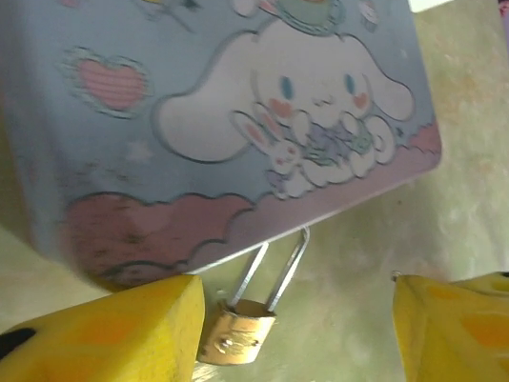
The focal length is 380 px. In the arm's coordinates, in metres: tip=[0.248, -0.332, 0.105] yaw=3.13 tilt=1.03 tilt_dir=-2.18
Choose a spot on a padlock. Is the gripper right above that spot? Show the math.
Padlock: pixel (239, 325)
Spot straight below the gripper: (257, 268)
Gap right in the image ≈ 0.035 m (measured parallel to the ground, though from here the point appears left of the landing spot)
Gap up in the image ≈ -0.026 m
Image right, in the arm's axes = (cos(yaw), sin(yaw)) = (cos(3.13), sin(3.13)) = (-1.000, 0.012)
Image up, in the arm's axes = (-sin(yaw), cos(yaw)) = (-0.012, -1.000)
Move = gap right × image right + gap up × image up = 0.035 × (-1.000, 0.012) + (-0.026) × (-0.012, -1.000) = (-0.035, 0.026) m
Goal = tip + move = (0.248, -0.332) + (-0.035, 0.026) = (0.213, -0.306) m
Distance to move = √((-0.035)² + 0.026²) = 0.044 m
Lined up (within 0.02 m)? 0.044 ≥ 0.02, so no
